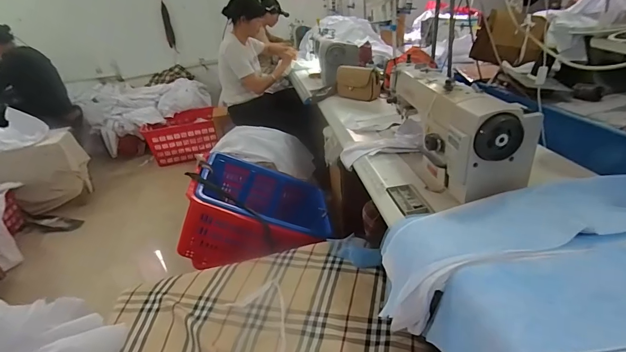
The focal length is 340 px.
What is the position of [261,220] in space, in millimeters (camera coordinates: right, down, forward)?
(-191, 167, 1272)

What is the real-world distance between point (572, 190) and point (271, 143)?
1424 millimetres

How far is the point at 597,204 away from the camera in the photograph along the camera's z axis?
0.608 meters

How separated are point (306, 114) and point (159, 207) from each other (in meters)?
1.160

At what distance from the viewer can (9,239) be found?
1.859 metres

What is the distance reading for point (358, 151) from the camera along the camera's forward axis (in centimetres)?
104.6

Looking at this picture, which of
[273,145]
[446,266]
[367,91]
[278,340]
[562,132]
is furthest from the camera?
[273,145]

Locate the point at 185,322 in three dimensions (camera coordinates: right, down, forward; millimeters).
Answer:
(-345, 396, 921)

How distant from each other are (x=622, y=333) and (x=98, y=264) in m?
2.166

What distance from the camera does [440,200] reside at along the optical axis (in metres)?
0.774

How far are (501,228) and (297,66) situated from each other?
185.3cm

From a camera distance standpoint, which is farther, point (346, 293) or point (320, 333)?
point (346, 293)

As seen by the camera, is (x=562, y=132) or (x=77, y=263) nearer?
(x=562, y=132)

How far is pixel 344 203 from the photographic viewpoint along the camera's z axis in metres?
1.579

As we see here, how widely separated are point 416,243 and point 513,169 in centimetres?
26.9

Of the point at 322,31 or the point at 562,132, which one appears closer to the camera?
the point at 562,132

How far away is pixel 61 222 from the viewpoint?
86.68 inches

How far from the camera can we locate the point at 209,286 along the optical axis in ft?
3.412

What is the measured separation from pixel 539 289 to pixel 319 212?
1041 millimetres

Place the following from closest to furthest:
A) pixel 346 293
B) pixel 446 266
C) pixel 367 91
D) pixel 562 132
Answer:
pixel 446 266
pixel 346 293
pixel 562 132
pixel 367 91

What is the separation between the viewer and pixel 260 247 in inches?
50.57

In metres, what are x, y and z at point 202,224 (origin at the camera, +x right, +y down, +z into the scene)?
(-0.406, 0.178, 1.252)

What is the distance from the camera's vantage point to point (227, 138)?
1.847 m
